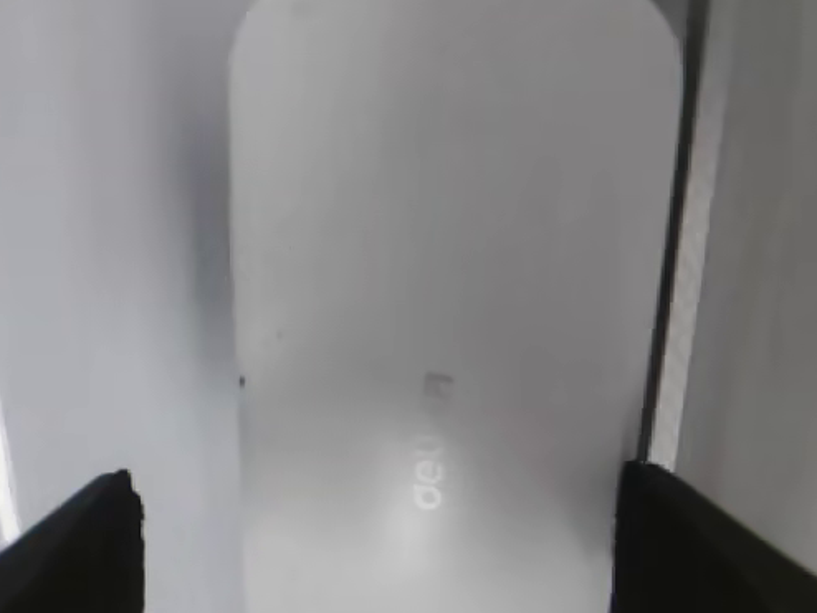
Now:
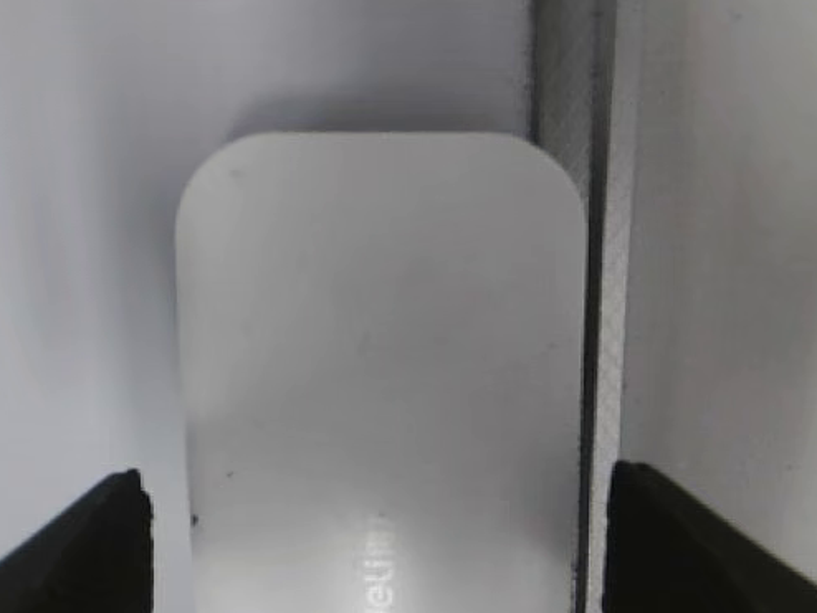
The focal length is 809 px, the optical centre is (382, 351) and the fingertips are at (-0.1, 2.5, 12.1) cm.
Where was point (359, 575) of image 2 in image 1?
[409, 449]
